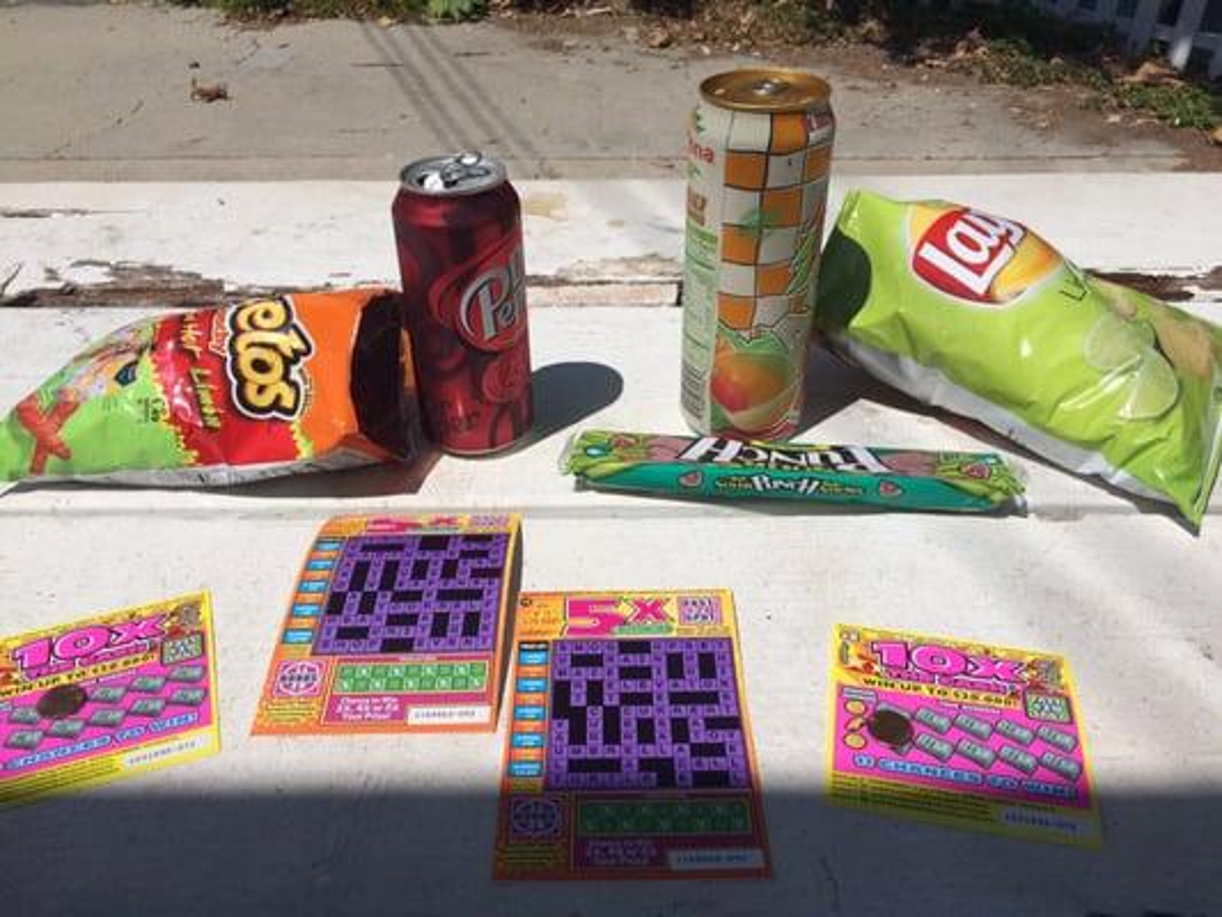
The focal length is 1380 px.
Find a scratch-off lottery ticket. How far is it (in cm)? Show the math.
Position in the image: (629, 741)
Edge pixels: (617, 592), (638, 876)
Span in the image = √((638 - 617)² + (876 - 592)²) = 285 px
Actual span ≈ 12.5 cm
Distance = focal length · actual span / span in the image = 1380 · 12.5 / 285 = 60.5 cm
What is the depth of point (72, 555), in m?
0.71
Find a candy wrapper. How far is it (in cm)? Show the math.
Position in the image: (792, 473)
Edge pixels: (567, 459), (1021, 487)
Span in the image = √((1021 - 567)² + (487 - 459)²) = 455 px
Actual span ≈ 24.0 cm
Distance = focal length · actual span / span in the image = 1380 · 24.0 / 455 = 72.8 cm
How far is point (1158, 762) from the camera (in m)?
0.61
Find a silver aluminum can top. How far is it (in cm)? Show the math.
Position in the image: (452, 175)
Edge pixels: (400, 177), (505, 173)
Span in the image = √((505 - 400)² + (177 - 173)²) = 105 px
Actual span ≈ 5.3 cm
Distance = focal length · actual span / span in the image = 1380 · 5.3 / 105 = 69.7 cm
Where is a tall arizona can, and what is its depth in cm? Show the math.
Position in the image: (755, 248)
Edge pixels: (737, 432), (769, 69)
Span in the image = √((769 - 737)² + (432 - 69)²) = 364 px
Actual span ≈ 18.4 cm
Distance = focal length · actual span / span in the image = 1380 · 18.4 / 364 = 69.8 cm
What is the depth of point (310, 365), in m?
0.71
